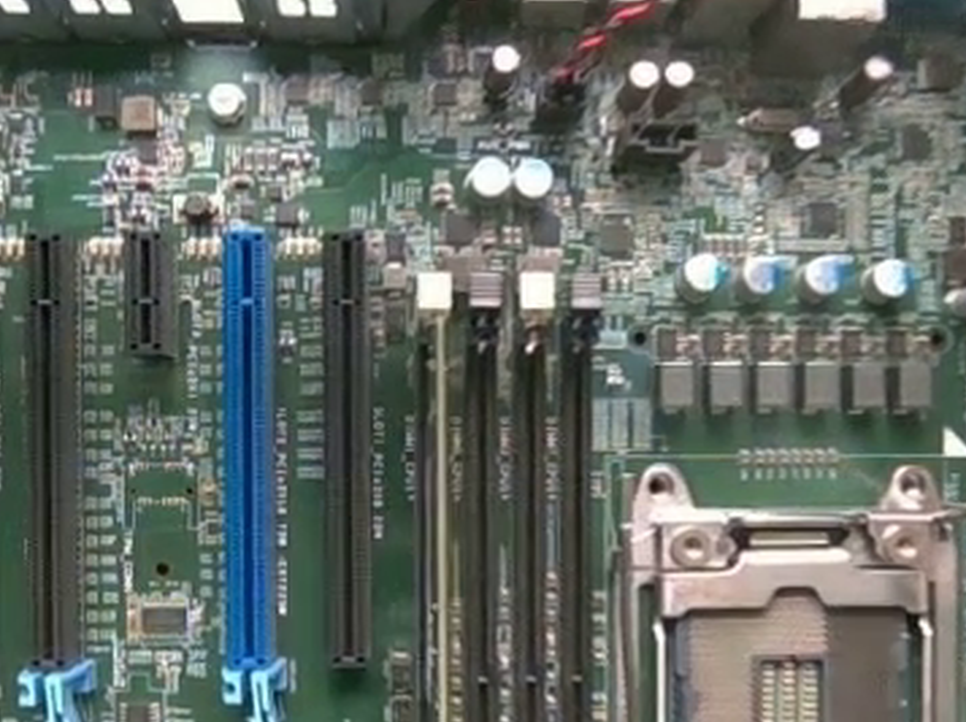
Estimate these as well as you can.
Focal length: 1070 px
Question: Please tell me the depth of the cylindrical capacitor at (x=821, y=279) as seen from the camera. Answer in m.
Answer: 0.23 m.

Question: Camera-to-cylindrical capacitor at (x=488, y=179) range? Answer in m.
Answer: 0.22 m.

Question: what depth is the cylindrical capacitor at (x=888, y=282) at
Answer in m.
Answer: 0.23 m.

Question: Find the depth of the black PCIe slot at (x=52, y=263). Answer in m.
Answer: 0.22 m.

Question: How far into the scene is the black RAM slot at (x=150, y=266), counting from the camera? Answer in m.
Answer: 0.22 m.

